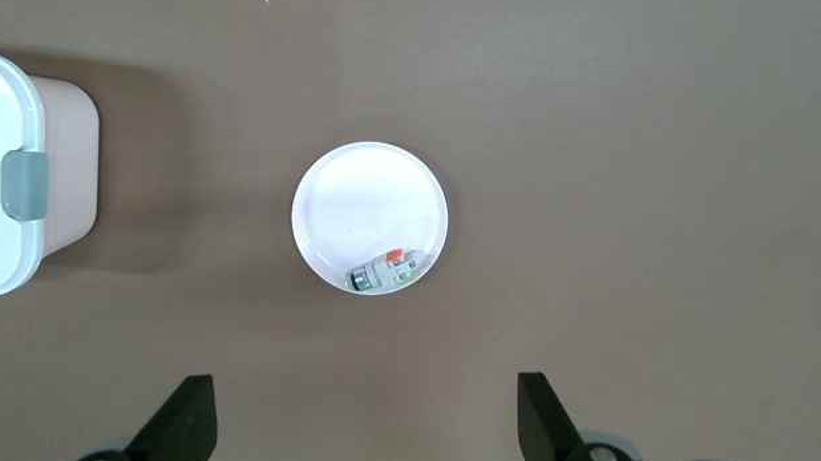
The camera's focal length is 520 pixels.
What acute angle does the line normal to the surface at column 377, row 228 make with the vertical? about 2 degrees
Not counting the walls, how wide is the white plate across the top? about 16.5 cm
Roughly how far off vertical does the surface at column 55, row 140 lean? about 17 degrees
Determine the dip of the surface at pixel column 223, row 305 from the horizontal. about 0 degrees
